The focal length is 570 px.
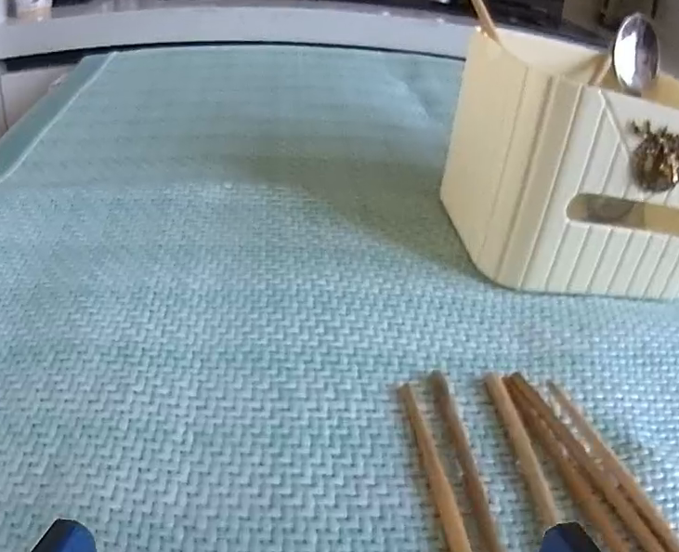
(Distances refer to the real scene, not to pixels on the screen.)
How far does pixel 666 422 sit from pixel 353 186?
254mm

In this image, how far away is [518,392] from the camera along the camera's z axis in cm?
24.5

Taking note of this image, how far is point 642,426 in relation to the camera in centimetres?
24.0

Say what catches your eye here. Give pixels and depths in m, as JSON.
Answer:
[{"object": "cream utensil holder", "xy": [587, 171], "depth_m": 0.272}, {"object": "metal spoon", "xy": [637, 53], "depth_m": 0.344}, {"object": "wooden stick", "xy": [476, 0], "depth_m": 0.340}, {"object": "teal mat", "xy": [152, 348], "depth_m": 0.251}]

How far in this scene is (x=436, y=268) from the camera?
329mm

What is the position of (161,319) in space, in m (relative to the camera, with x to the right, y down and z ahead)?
(-0.086, 0.020, 0.268)

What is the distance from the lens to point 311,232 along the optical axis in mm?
345

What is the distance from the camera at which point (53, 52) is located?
683 millimetres

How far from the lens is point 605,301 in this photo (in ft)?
1.050

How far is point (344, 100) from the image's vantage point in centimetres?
56.0

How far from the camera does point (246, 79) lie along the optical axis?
0.598 metres

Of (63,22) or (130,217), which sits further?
(63,22)

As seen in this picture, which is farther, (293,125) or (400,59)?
(400,59)

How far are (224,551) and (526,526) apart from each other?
0.365ft

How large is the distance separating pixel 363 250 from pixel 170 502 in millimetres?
191

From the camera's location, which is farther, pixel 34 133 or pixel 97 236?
pixel 34 133

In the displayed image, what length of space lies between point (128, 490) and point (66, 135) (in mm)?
370

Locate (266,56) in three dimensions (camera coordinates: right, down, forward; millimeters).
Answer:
(-87, -275, 674)
